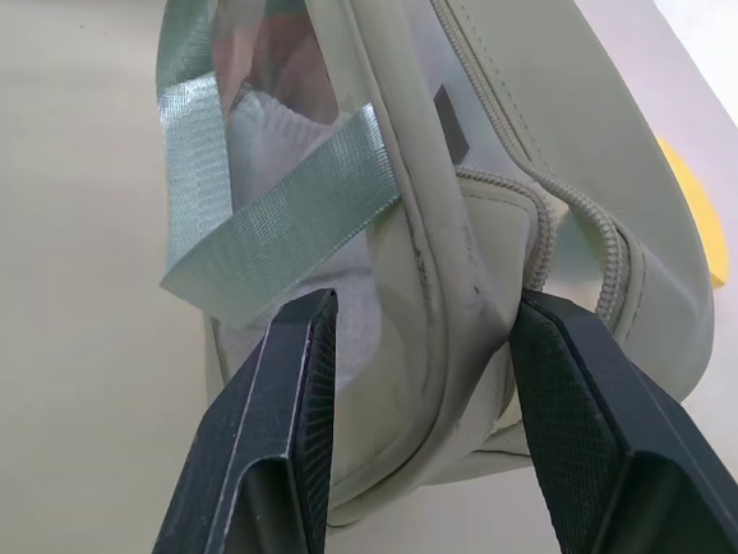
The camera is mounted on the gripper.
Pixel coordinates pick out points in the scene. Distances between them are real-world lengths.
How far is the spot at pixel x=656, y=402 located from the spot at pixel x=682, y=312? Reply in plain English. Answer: A straight line from the spot at pixel x=656, y=402 to the spot at pixel x=682, y=312 would be 0.049 m long.
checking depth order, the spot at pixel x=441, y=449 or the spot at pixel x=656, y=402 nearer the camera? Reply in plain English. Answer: Between the spot at pixel x=441, y=449 and the spot at pixel x=656, y=402, the one closer to the camera is the spot at pixel x=656, y=402.
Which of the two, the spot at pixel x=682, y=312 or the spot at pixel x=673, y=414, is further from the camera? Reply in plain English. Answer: From the camera's viewpoint, the farther of the spot at pixel x=682, y=312 and the spot at pixel x=673, y=414 is the spot at pixel x=682, y=312.
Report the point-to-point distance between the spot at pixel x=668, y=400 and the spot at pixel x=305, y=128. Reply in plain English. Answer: A string stretched from the spot at pixel x=668, y=400 to the spot at pixel x=305, y=128 would measure 0.145 m.
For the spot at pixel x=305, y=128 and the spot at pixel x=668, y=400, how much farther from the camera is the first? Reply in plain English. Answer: The distance from the camera to the spot at pixel x=305, y=128 minus the distance to the spot at pixel x=668, y=400 comes out to 0.114 m.
